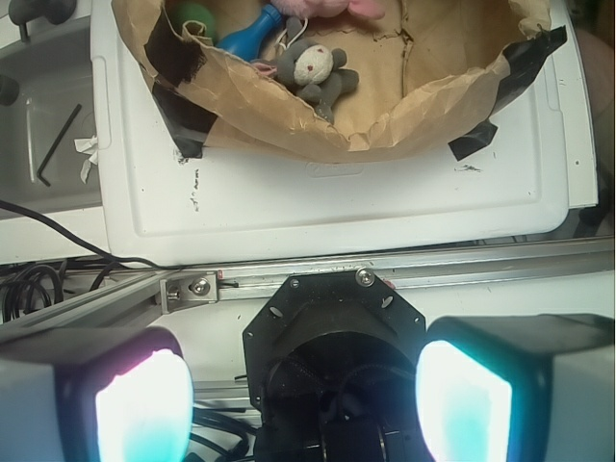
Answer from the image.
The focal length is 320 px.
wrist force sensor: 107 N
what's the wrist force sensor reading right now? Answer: 107 newtons
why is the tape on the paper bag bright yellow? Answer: it isn't, the tape is black.
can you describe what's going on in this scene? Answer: a brown paper bag with some toys in it sits on a white plastic surface, with metal framing and black cables below it. two gripper fingers with glowing, bluish-white tips reach in from the bottom corners, on either side of a black mount.
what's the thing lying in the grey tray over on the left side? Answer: it's a thin black bent rod that looks like an allen key.
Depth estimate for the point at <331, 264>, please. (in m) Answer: Measured from the camera, the point at <331, 264> is 0.276 metres away.
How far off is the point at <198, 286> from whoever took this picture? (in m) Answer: The photo places the point at <198, 286> at a depth of 0.280 metres.
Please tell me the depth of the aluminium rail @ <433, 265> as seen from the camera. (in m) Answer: The aluminium rail @ <433, 265> lies at roughly 0.274 metres from the camera.
